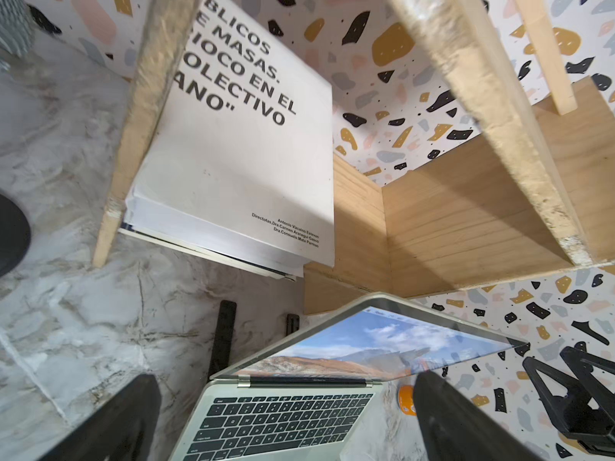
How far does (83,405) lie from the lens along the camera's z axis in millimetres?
285

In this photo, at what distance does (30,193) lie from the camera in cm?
31.4

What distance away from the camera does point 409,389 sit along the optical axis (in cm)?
67.1

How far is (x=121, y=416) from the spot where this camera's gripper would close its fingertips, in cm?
5.2

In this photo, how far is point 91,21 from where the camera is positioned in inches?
15.04

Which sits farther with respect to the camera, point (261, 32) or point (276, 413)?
point (276, 413)

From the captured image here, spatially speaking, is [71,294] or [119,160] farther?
[71,294]

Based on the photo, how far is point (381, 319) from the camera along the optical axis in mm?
168

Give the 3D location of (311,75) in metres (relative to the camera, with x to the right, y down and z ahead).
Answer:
(0.002, -0.163, 0.299)

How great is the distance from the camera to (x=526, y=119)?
0.471 feet

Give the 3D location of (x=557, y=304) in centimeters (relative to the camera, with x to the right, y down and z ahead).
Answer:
(61.1, 17.1, 67.8)

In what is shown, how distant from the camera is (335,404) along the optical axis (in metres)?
0.37

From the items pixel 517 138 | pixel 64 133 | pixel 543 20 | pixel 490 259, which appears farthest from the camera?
pixel 64 133

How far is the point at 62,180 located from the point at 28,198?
0.145 ft

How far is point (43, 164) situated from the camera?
0.33 m

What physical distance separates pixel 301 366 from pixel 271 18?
1.465 ft

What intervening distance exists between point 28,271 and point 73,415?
17.0cm

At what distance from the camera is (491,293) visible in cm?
77.8

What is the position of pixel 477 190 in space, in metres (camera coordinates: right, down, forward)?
(0.226, -0.049, 0.367)

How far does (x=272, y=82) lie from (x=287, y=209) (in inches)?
4.94

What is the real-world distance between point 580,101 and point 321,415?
480mm

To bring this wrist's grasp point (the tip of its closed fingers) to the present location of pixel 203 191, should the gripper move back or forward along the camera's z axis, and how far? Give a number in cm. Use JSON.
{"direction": "forward", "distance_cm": 7.0}

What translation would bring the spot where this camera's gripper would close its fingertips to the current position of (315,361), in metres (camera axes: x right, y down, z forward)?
(0.014, 0.062, 0.148)

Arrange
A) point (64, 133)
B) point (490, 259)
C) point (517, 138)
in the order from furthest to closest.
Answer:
point (64, 133) > point (490, 259) > point (517, 138)

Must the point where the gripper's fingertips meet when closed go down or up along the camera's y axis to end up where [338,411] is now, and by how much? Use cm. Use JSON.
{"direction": "down", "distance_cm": 19.8}

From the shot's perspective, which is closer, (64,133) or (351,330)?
(351,330)

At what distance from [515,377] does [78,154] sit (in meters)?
1.02
